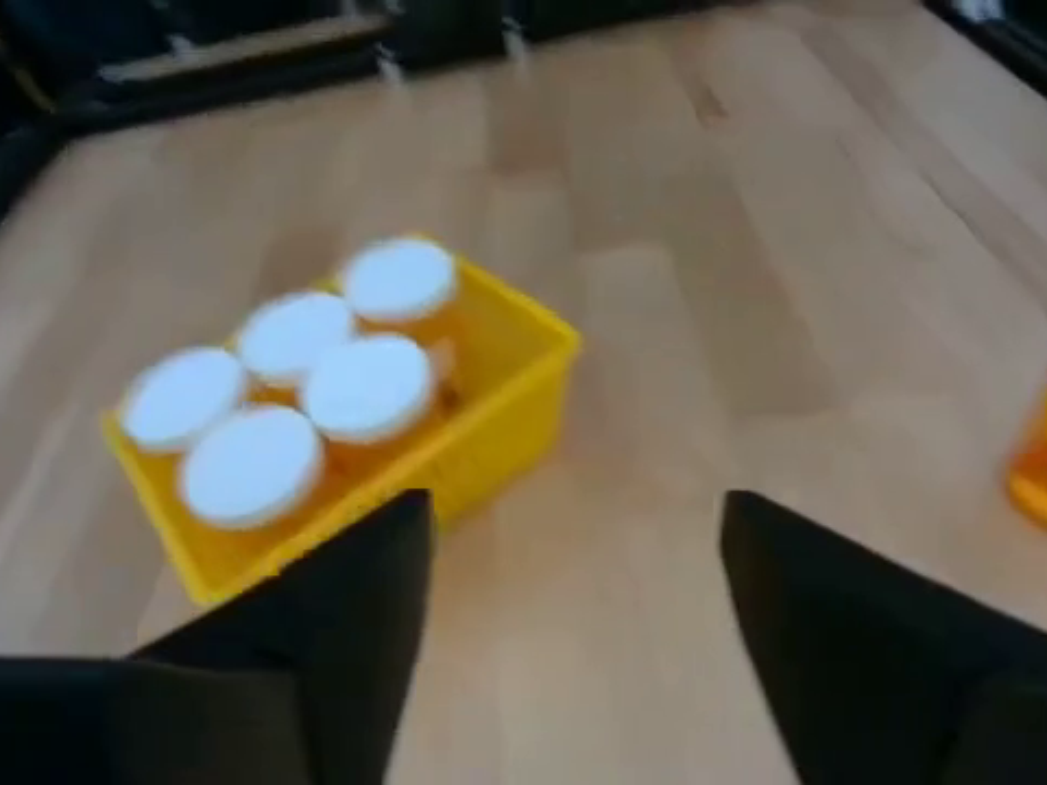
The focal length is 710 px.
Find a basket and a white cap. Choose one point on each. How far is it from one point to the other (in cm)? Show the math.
Basket: at (494, 437), depth ~ 24.7 cm
White cap: at (251, 467), depth ~ 21.4 cm
Difference across the image ~ 7.4 cm
Depth difference = 24.7 - 21.4 = 3.3 cm
Distance = sqrt(difference across the image**2 + depth difference**2) = sqrt(7.4**2 + 3.3**2) = 8.1 cm
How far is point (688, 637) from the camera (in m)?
0.224
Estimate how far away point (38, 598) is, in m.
0.282
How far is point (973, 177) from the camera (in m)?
0.360
